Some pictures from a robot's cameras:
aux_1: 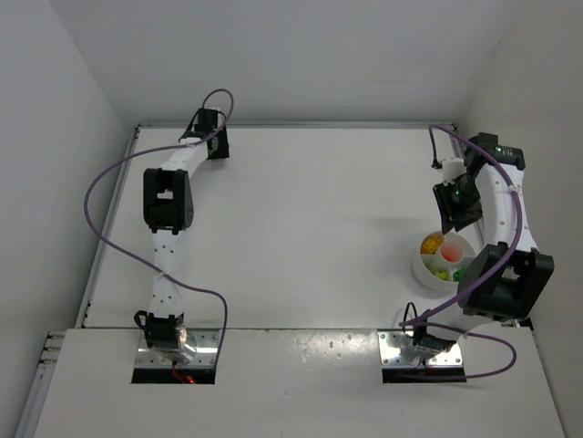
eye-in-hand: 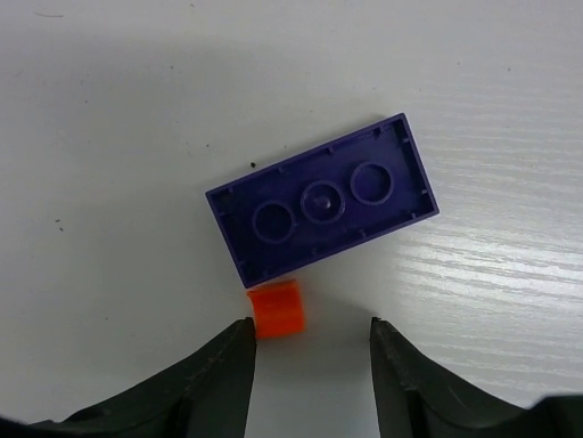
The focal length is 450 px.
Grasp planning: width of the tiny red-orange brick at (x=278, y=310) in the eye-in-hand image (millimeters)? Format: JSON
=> {"result_mm": 16}
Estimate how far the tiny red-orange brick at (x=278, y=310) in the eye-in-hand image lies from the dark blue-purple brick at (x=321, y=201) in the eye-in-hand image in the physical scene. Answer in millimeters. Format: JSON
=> {"result_mm": 38}
